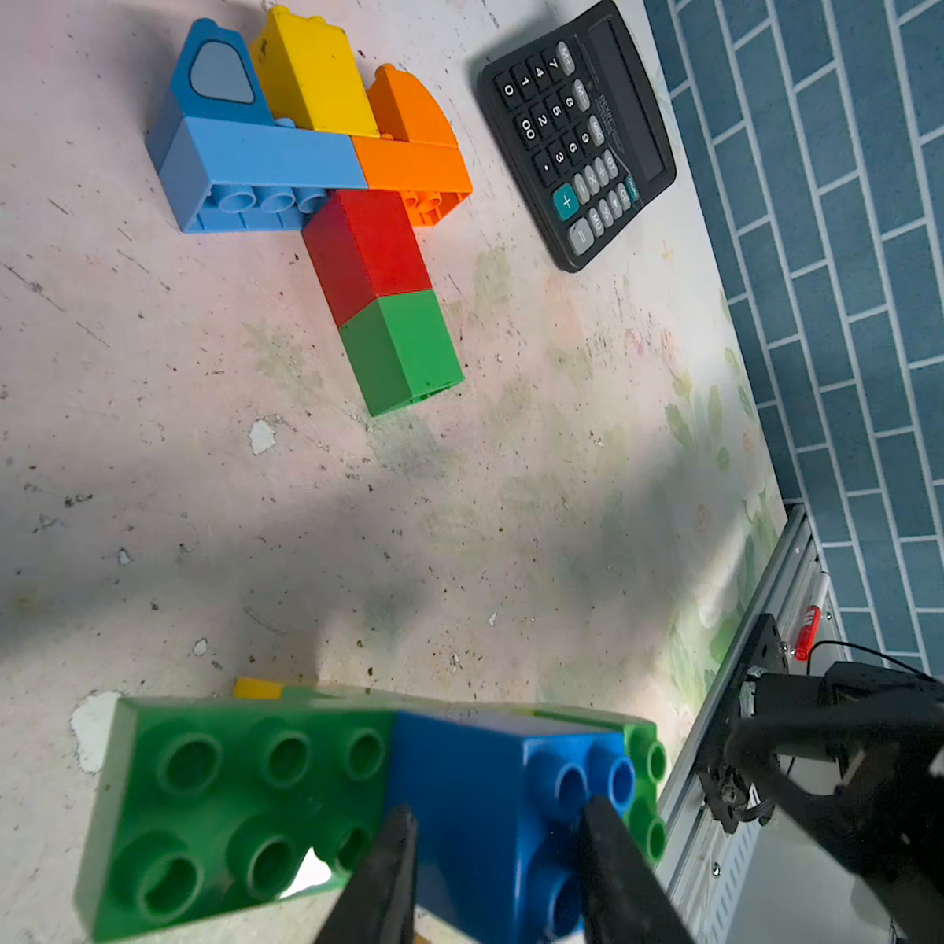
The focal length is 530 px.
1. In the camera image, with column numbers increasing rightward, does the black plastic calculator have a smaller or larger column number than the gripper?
larger
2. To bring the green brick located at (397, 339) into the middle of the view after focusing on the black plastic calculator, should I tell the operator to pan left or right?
left
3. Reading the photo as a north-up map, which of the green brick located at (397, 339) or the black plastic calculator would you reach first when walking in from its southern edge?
the green brick
